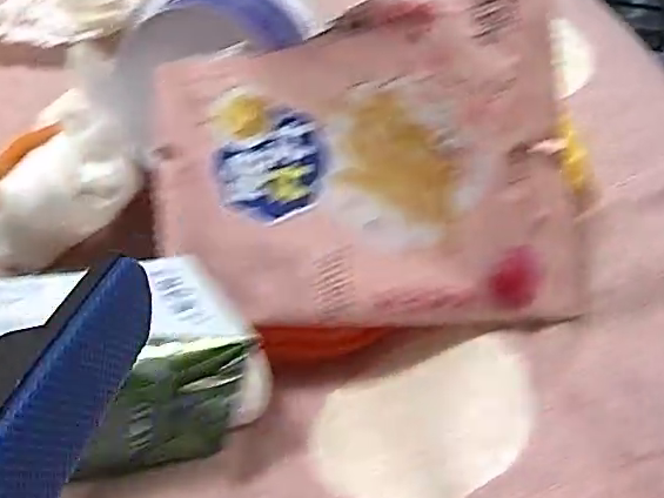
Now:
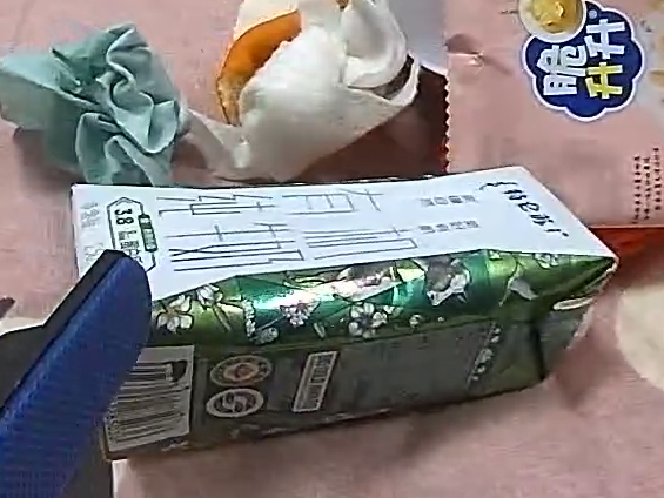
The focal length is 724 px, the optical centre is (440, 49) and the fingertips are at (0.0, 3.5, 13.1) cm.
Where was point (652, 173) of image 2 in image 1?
[340, 272]
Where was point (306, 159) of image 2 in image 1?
[50, 253]
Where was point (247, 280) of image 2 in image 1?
out of view
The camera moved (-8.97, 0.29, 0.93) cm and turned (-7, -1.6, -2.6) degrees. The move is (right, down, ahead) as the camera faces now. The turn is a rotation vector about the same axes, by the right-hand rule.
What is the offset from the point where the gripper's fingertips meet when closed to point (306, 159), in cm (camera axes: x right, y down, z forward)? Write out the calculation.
In image 1: (50, 253)
Lens distortion: too large to triangulate
Depth ≈ 21.3 cm
Right of the camera = (x - centre x) × depth / focal length = (306 - 440) × 21.3 / 724 = -3.9 cm
Down from the camera = (y - centre y) × depth / focal length = (159 - 49) × 21.3 / 724 = 3.2 cm
Offset = (right, down, depth) - fingertips = (-3.9, 3.2, 21.3) - (0.0, 3.5, 13.1) = (-3.9, -0.3, 8.2) cm
Between the fingers? no
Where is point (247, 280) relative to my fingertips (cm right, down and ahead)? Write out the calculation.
In image 1: out of view, so can't triangulate
Depth ≈ 12.7 cm
Right of the camera ≈ -3.6 cm
Down from the camera ≈ 4.3 cm
Offset = (right, down, depth) - fingertips = (-3.6, 4.3, 12.7) - (0.0, 3.5, 13.1) = (-3.6, 0.8, -0.4) cm
Between the fingers? maybe
